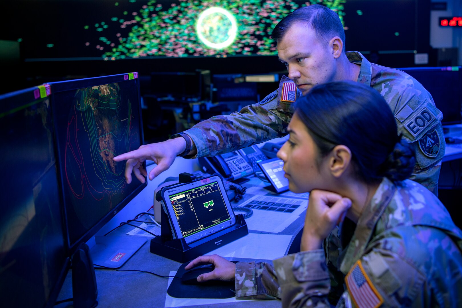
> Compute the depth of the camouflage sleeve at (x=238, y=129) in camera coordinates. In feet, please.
4.7
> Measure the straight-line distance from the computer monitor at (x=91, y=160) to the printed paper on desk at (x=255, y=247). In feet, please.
1.3
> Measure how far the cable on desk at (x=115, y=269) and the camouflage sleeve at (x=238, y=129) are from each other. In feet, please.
1.5
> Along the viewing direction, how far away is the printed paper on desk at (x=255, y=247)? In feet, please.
4.2
